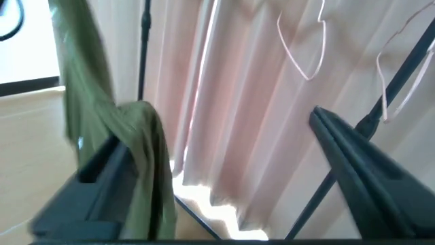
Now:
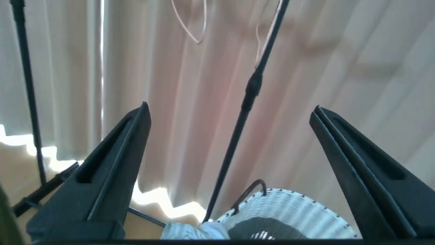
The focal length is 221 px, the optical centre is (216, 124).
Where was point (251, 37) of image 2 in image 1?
[365, 69]
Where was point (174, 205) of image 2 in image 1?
[240, 228]
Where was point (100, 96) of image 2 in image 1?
[193, 108]
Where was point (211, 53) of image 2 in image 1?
[311, 81]
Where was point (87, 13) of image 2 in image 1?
[196, 33]
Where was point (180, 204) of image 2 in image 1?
[247, 229]
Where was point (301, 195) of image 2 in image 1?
out of view
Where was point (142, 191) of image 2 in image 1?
[212, 204]
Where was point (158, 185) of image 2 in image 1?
[227, 202]
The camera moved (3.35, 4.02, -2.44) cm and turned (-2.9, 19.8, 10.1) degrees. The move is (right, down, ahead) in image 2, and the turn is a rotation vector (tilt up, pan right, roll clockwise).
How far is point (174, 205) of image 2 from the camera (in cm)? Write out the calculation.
In image 1: (240, 228)
Lens distortion: small
Corrected for the turn = (240, 228) rotated by (2.9, -19.8, -10.1) degrees = (180, 216)
Parallax in y = 216 − 205 = 11 px
Pixels from centre = 216 − 124 = 92 px
Depth = (focal length × move down − pixels from centre × move ahead) / parallax = (221 × 4.02 − 92 × (-2.44)) / 11 = (888.42 − (-224.48)) / 11 = 1112.9 / 11 = 101.2 cm
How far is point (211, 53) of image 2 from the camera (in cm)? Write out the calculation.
In image 1: (311, 81)
Lens distortion: small
Corrected for the turn = (311, 81) rotated by (2.9, -19.8, -10.1) degrees = (221, 64)
Parallax in y = 64 − 53 = 11 px
Pixels from centre = 64 − 124 = -60 px
Depth = (focal length × move down − pixels from centre × move ahead) / parallax = (221 × 4.02 − (-60) × (-2.44)) / 11 = (888.42 − 146.4) / 11 = 742.02 / 11 = 67.5 cm
